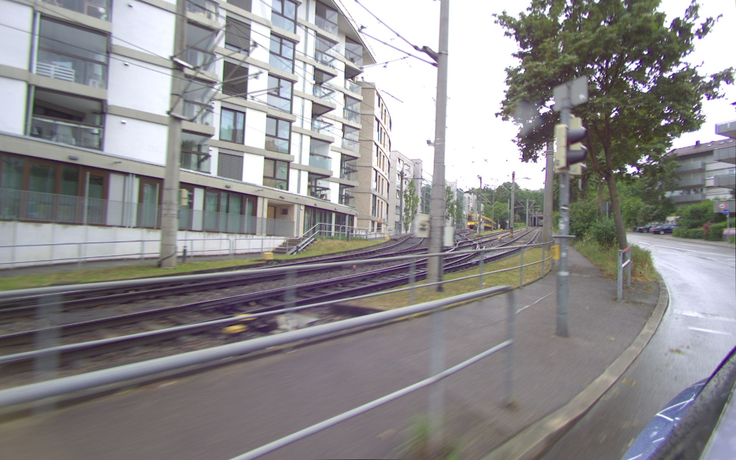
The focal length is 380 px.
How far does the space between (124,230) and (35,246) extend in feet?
9.27

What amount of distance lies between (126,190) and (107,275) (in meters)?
7.46

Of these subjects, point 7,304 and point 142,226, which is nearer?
point 7,304

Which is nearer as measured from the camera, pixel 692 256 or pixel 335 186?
pixel 692 256

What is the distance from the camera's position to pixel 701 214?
43173 millimetres

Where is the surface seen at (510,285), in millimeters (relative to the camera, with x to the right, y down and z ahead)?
(3375, 1317, 8709)

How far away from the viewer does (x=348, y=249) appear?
2185 cm

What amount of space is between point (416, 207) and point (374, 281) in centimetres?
6494

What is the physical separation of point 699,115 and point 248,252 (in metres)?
19.2

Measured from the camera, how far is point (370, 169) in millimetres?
42498

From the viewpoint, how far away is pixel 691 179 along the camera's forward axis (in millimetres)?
70849

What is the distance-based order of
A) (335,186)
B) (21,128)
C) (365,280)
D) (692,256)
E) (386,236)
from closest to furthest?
(365,280)
(21,128)
(692,256)
(386,236)
(335,186)

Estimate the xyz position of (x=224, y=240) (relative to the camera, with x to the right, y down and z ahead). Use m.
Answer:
(-7.04, 0.73, 19.28)

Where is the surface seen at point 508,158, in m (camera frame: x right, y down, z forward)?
(8.95, -3.95, 23.44)

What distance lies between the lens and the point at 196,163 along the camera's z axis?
23.2 m

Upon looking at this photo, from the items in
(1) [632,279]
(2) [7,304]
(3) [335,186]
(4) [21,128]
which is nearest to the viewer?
(2) [7,304]

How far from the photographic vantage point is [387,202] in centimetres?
5411

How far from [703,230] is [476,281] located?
47.1 metres

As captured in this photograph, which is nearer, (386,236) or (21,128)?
(21,128)

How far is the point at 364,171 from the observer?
139ft

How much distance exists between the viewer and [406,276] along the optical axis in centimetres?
1089

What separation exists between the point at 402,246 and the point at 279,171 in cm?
1008

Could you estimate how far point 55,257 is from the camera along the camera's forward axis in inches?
519
